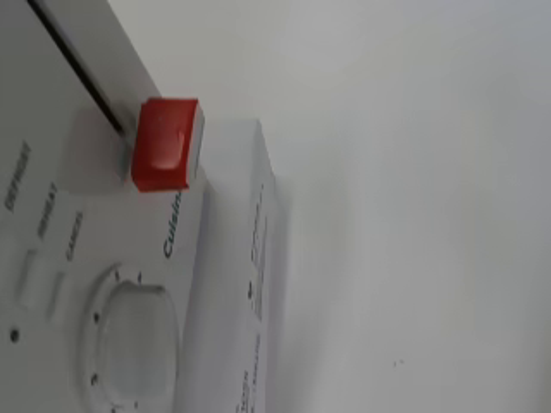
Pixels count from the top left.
The estimated depth of the point at <460, 279> from the camera is 28.3 cm.
The z-distance from the camera to the point at <524, 105> is 32.9 cm.
The distance from the point at <460, 279> to the point at <467, 176> is 6.6 cm.
The point at <286, 183> appears at a camera distance of 32.9 cm.
The point at <390, 398> appears at a camera distance of 26.0 cm.
In camera coordinates, the point at <443, 195> has a depth of 30.9 cm.
Judging by eye, the point at <467, 176> is 31.2 cm from the camera.
